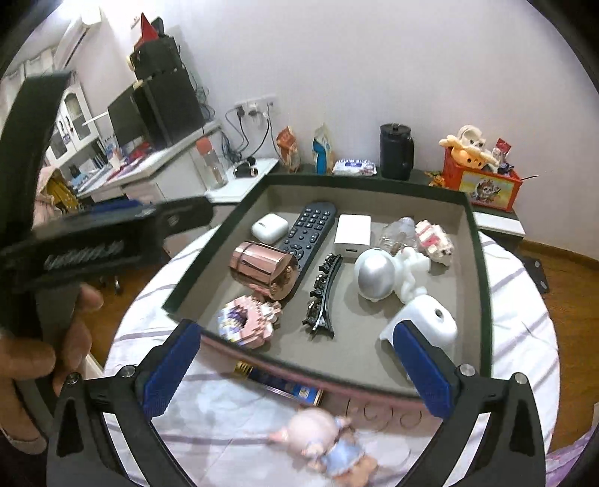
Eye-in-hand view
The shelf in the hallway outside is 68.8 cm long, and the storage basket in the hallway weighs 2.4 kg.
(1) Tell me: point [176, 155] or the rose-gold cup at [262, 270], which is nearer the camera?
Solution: The rose-gold cup at [262, 270]
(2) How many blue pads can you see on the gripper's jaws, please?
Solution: Two blue pads.
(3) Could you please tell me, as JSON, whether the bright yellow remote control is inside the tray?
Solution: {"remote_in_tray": true, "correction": "The remote control is dark grey, not bright yellow."}
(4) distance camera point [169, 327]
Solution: 24.1 centimeters
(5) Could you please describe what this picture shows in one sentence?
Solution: A gripper with two jaws reaches towards a dark-rimmed tray of small household items and toys on a table with a white cloth, with a cluttered desk and more objects along the wall behind it.
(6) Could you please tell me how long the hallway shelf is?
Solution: The hallway shelf is 68.8 cm long.
